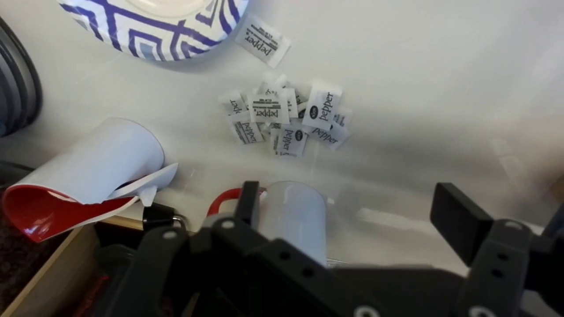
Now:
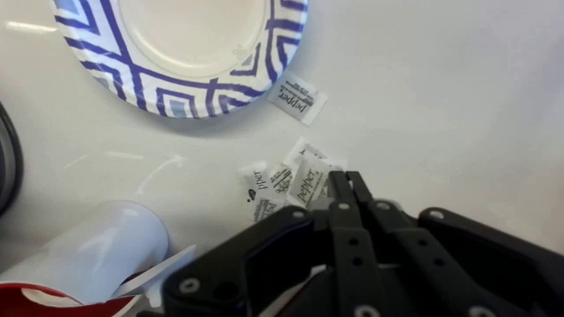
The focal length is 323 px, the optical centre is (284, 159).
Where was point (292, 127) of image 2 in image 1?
[260, 68]
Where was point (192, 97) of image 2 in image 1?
[160, 40]
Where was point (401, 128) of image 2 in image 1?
[361, 77]
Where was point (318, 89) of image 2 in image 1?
[282, 34]
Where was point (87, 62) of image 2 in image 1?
[65, 5]
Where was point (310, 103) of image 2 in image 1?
[274, 47]
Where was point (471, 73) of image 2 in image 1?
[437, 28]
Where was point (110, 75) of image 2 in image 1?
[86, 17]
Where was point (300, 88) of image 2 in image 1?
[265, 33]
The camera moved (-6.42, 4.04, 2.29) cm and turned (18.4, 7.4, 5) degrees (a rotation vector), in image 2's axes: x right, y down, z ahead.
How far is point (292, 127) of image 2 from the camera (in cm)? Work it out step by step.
Match in image 1: (260, 68)
Lens distortion: small
Corrected for the turn = (260, 68) rotated by (-18.4, -7.4, -5) degrees = (215, 178)
Disparity in x = 215 − 292 = -77 px
Pixels from centre = 215 − 284 = -69 px
Depth = (focal length × move right − pixels from centre × move ahead) / disparity = (323 × (-6.42) − (-69) × 2.29) / (-77) = (-2073.66 − (-158.01)) / (-77) = -1915.65 / (-77) = 24.9 cm
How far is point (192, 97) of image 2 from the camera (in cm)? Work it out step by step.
Match in image 1: (160, 40)
Lens distortion: small
Corrected for the turn = (160, 40) rotated by (-18.4, -7.4, -5) degrees = (113, 158)
Disparity in x = 113 − 192 = -79 px
Pixels from centre = 113 − 284 = -171 px
Depth = (focal length × move right − pixels from centre × move ahead) / disparity = (323 × (-6.42) − (-171) × 2.29) / (-79) = (-2073.66 − (-391.59)) / (-79) = -1682.07 / (-79) = 21.3 cm
